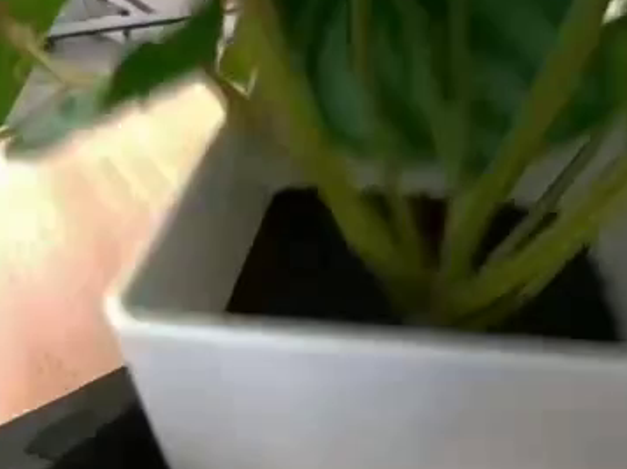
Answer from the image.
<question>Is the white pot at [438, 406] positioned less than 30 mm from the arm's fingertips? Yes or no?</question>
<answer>No</answer>
